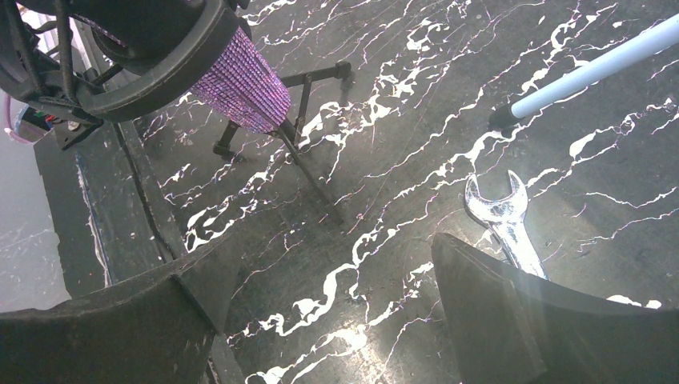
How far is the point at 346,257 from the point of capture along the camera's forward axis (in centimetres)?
30.3

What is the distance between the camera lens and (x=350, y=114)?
35.2cm

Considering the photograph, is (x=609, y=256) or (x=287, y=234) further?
(x=287, y=234)

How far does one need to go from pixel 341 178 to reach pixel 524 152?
0.160m

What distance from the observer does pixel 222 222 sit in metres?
0.355

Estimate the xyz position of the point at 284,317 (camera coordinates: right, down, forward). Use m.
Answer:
(-0.048, 0.106, 0.301)

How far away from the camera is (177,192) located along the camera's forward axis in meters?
0.387

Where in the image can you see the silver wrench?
[504, 220]

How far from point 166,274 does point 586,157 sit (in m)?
0.305

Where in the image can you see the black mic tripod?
(289,144)

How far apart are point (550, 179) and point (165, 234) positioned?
0.375 m

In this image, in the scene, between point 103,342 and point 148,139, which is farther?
point 148,139

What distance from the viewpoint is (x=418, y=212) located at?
29.8 cm

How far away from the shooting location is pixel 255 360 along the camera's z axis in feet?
0.972

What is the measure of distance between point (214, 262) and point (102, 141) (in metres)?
0.446

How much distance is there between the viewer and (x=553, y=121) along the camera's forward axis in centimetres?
28.9

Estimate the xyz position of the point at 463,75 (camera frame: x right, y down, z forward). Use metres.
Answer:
(0.117, -0.114, 0.329)

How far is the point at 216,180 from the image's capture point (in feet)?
1.231

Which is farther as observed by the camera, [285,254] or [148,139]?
[148,139]
